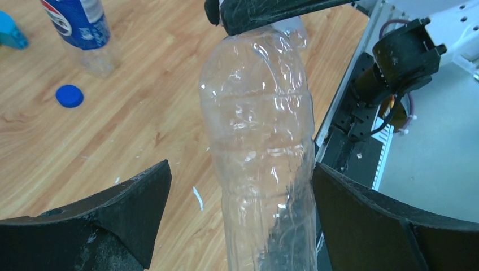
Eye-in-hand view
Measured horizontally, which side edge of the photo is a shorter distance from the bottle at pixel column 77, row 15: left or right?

left

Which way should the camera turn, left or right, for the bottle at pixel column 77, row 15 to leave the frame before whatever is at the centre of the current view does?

right

